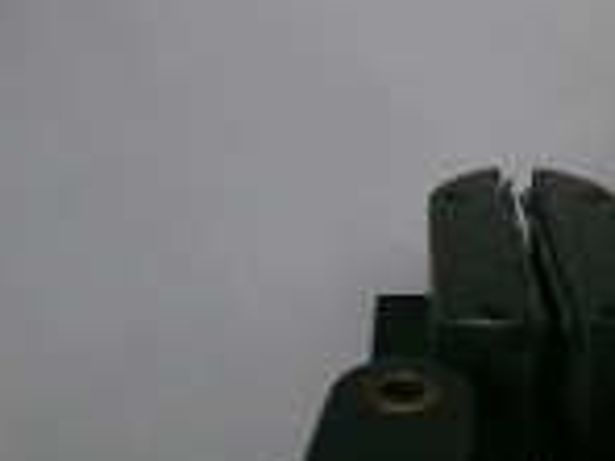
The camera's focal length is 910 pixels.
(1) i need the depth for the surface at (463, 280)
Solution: 8.0 cm
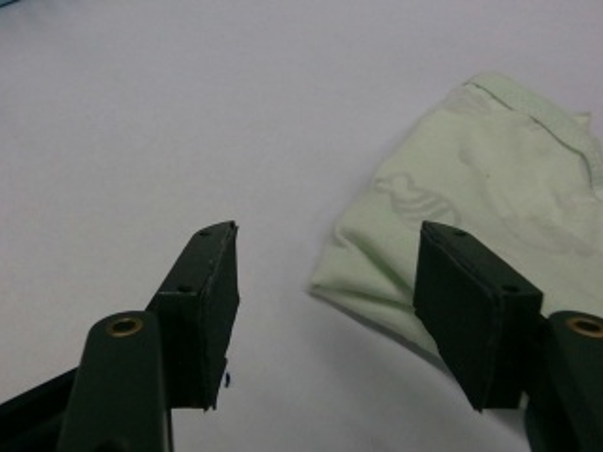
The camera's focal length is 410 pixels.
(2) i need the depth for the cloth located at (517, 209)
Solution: 14.9 cm
